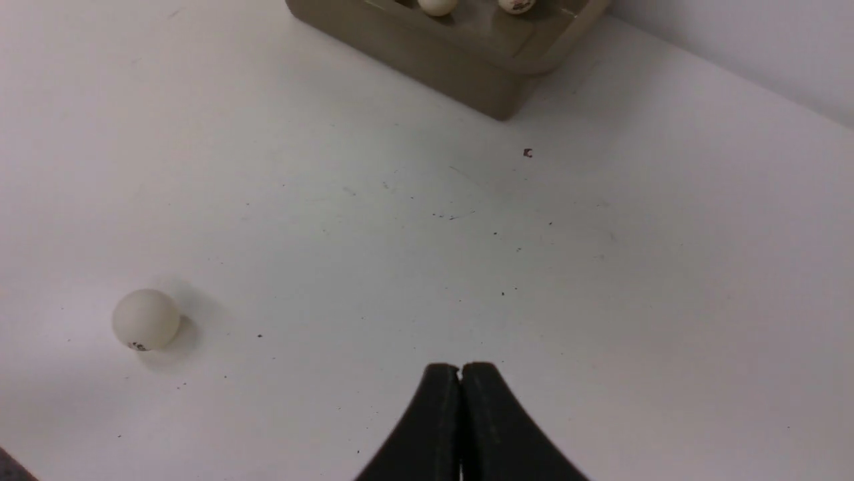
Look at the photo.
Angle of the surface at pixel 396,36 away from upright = 12 degrees
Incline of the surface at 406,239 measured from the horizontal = 0 degrees
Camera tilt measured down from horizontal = 60 degrees
